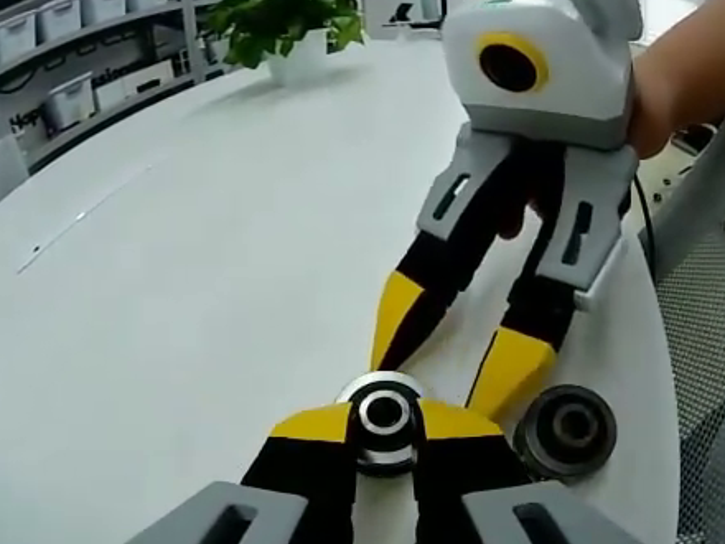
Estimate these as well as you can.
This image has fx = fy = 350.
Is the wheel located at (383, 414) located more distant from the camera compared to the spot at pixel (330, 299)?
No.
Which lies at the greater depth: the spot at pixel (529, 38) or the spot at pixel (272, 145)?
The spot at pixel (272, 145).
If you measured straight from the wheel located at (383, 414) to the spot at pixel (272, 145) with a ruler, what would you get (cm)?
36.9 cm.
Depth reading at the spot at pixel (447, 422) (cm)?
9.4 cm.
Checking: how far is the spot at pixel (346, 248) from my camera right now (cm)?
23.7 cm.
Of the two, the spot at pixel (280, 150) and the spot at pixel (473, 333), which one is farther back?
The spot at pixel (280, 150).
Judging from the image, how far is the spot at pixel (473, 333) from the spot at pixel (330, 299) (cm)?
8.3 cm.
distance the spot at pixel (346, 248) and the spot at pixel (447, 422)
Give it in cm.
15.9 cm.
